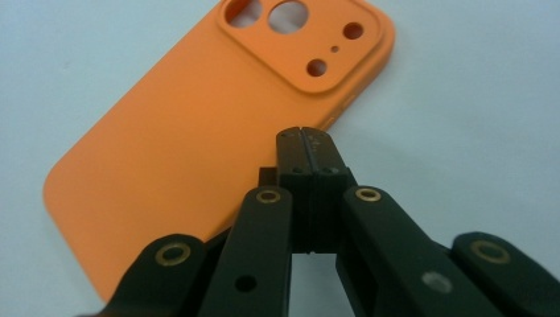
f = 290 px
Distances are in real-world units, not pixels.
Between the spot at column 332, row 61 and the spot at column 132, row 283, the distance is 3.6 inches.
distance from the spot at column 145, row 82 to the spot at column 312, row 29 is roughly 3.0 inches
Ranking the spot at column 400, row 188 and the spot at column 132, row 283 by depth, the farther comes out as the spot at column 400, row 188.
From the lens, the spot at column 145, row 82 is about 5.0 inches away.
